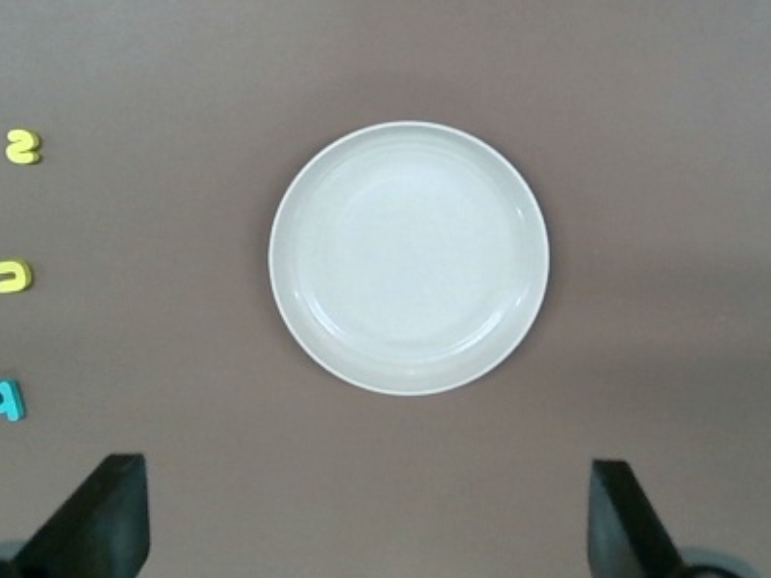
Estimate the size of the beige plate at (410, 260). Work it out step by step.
Actual size ≈ 20.0 cm
Opposite edges: (268, 259), (550, 259)
Size in pixels = 550 - 268 = 282 px
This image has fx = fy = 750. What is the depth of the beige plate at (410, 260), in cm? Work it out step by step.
Depth = focal length × actual size / size in pixels = 750 × 20.0 / 282 = 53.2 cm
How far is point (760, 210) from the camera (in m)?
0.55
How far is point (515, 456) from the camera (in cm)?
57.5
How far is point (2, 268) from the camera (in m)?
0.56
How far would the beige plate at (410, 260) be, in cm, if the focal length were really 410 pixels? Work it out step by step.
Depth = focal length × actual size / size in pixels = 410 × 20.0 / 282 = 29.1 cm
